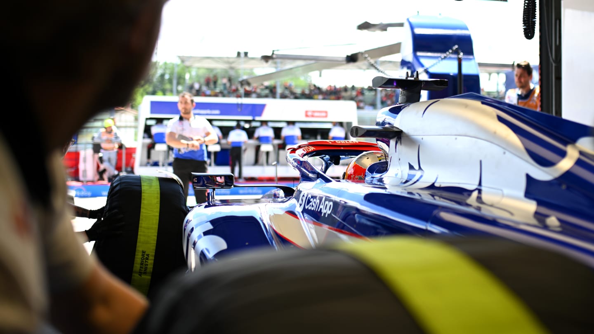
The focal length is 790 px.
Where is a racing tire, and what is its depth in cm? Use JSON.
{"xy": [129, 231], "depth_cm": 455.8}
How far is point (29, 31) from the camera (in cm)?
300.7
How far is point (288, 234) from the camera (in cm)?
439.7
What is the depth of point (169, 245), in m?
4.612
